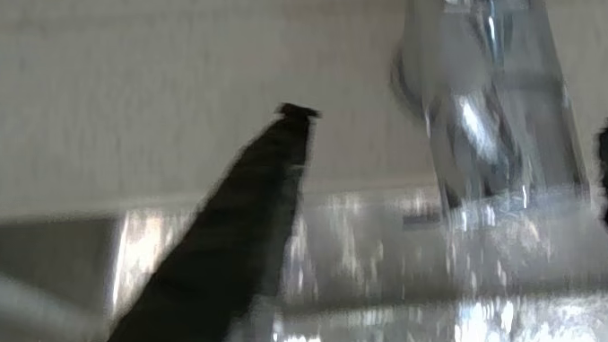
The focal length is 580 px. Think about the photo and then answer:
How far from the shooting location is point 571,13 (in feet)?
0.91

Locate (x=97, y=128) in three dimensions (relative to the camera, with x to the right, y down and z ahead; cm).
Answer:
(-8.8, -1.8, 27.3)

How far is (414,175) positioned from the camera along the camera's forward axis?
0.25m

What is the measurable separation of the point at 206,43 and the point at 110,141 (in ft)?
0.20

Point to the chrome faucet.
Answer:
(483, 76)

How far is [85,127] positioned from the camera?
0.27 m

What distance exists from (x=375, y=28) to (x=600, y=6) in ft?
0.37

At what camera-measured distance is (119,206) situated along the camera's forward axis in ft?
0.85

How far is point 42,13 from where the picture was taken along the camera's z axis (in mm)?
293

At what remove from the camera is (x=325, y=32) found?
281 millimetres

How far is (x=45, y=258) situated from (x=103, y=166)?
0.221 ft

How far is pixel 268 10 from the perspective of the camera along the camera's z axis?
11.23 inches

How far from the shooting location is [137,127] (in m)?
0.27

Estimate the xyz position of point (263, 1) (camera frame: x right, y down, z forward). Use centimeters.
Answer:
(-1.8, -8.0, 28.5)

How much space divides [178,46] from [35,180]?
85mm
